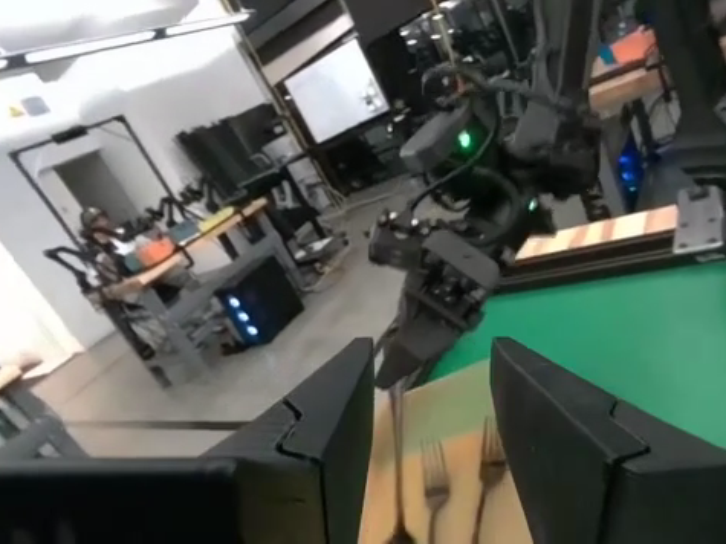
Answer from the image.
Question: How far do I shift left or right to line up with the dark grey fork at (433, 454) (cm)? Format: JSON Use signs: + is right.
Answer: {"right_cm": 3.6}

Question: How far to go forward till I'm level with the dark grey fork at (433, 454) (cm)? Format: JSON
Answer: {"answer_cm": 29.8}

